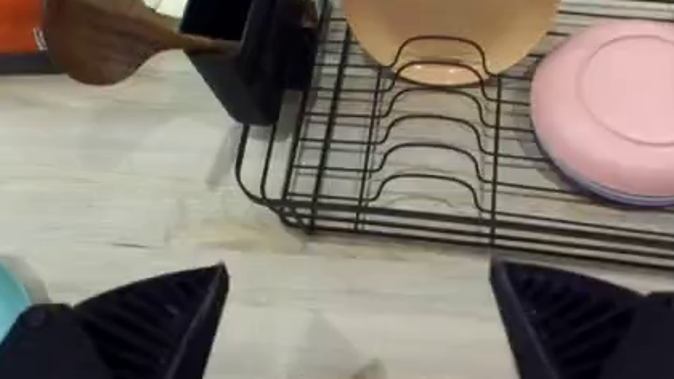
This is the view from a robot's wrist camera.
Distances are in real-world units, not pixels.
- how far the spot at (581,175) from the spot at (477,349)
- 162 millimetres
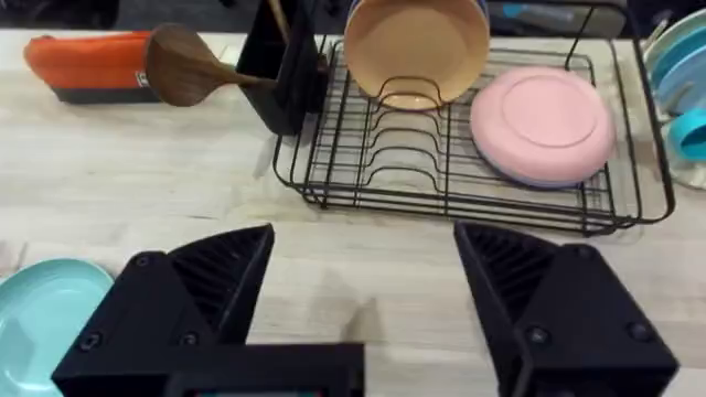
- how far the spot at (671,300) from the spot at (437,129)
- 330 millimetres
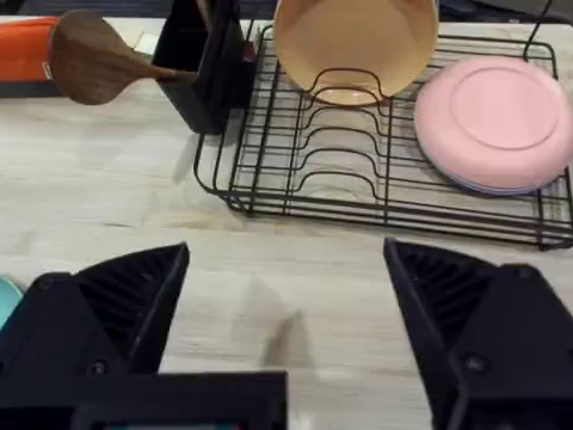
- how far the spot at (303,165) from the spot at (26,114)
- 375 millimetres
